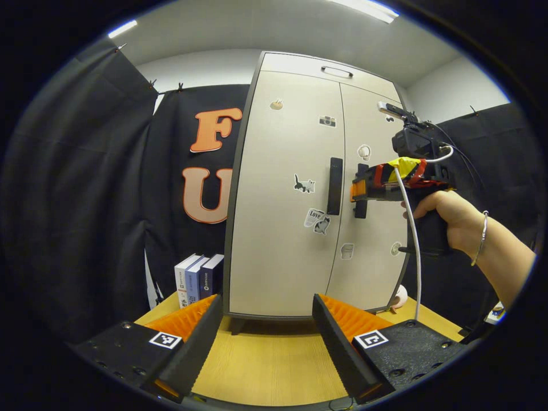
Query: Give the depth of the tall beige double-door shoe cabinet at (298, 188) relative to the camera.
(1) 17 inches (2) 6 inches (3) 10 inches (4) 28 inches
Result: 1
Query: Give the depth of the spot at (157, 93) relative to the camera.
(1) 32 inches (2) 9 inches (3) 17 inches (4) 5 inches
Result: 1
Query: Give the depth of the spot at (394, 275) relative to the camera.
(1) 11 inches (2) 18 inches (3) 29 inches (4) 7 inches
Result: 2
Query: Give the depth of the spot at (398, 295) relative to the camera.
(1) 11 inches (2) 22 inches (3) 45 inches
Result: 2
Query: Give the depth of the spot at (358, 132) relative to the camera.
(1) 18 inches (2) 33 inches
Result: 1
